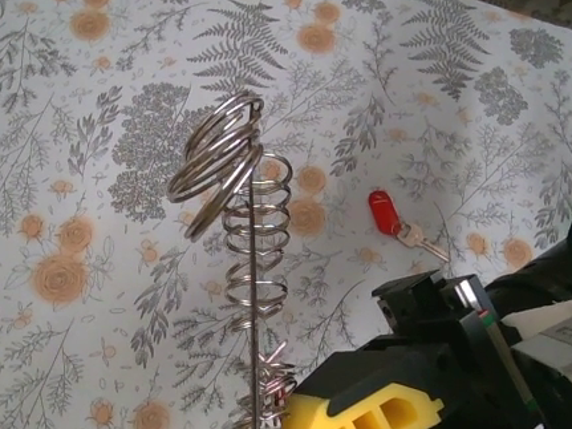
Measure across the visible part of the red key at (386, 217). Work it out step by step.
Actual size ≈ 4.6 cm
Opposite edges: (375, 192), (394, 236)
Apparent size = √((394 - 375)² + (236 - 192)²) = 48 px
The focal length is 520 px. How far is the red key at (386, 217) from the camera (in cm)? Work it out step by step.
Distance from the camera = focal length · actual size / apparent size = 520 · 4.6 / 48 = 49.8 cm
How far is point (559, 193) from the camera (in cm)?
50.4
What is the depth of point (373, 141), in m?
0.510
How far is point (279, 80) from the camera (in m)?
0.528
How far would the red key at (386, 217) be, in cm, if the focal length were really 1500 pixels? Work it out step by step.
Distance from the camera = focal length · actual size / apparent size = 1500 · 4.6 / 48 = 143.7 cm
